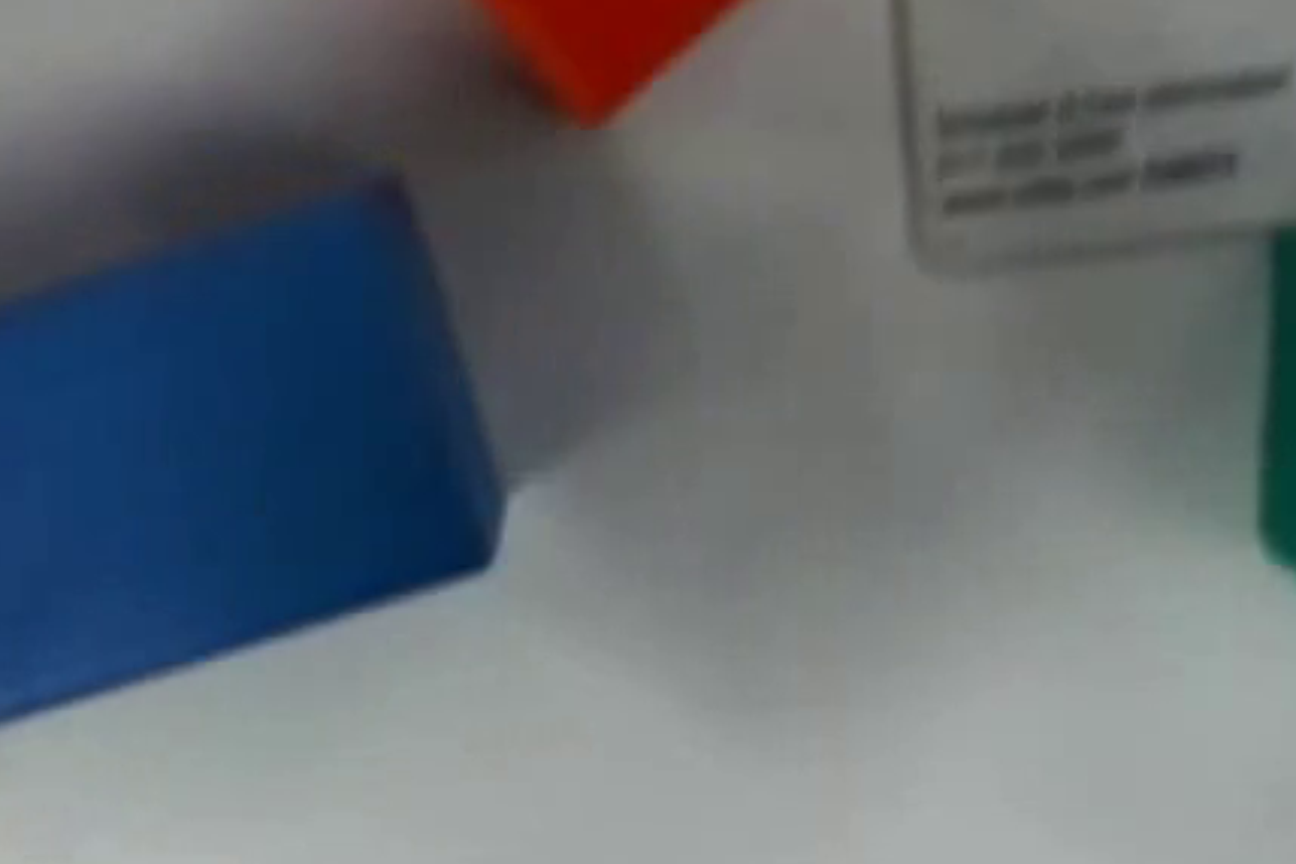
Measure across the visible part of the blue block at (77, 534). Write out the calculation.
Real size ≈ 2.9 cm
Opposite edges: (4, 309), (125, 682)
Apparent size = √((125 - 4)² + (682 - 309)²) = 392 px
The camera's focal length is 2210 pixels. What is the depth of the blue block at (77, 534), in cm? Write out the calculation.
Depth = focal length × real size / apparent size = 2210 × 2.9 / 392 = 16.3 cm
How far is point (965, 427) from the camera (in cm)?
19.6
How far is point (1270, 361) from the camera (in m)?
0.193
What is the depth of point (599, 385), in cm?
19.4
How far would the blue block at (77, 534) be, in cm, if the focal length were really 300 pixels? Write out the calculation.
Depth = focal length × real size / apparent size = 300 × 2.9 / 392 = 2.2 cm
